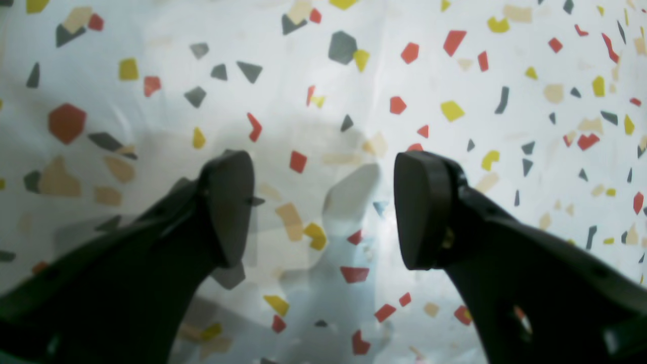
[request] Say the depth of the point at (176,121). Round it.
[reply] 0.11 metres.
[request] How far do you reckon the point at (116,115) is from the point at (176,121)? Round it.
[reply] 0.02 metres.
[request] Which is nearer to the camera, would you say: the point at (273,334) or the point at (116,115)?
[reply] The point at (116,115).
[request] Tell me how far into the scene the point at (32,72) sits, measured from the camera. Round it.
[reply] 0.10 metres.
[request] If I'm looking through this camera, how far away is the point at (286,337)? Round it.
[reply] 0.13 metres.
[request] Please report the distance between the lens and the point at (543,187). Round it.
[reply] 0.15 metres.
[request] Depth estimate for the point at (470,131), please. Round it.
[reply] 0.14 metres.
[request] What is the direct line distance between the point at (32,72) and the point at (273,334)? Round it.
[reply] 0.14 metres.
